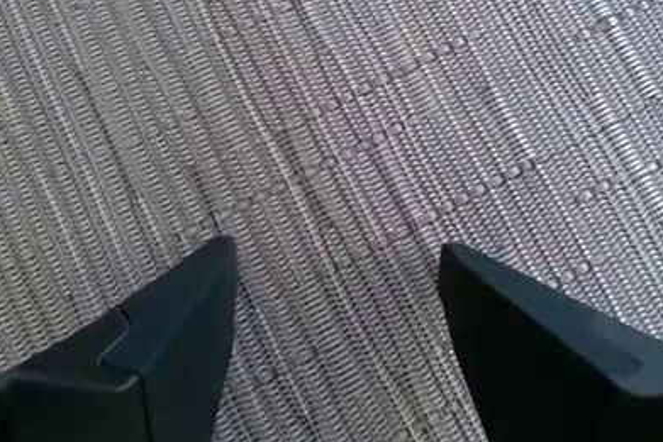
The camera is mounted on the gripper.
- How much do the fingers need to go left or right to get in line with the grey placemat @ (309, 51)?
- Approximately 0.3 inches left.
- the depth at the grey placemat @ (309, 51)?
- 4.8 inches.
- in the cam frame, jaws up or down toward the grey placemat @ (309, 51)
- Camera frame says up.
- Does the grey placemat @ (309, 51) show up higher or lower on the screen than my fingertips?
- In the picture, the grey placemat @ (309, 51) appears higher than the fingertips.
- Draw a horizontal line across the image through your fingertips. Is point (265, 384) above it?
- No.
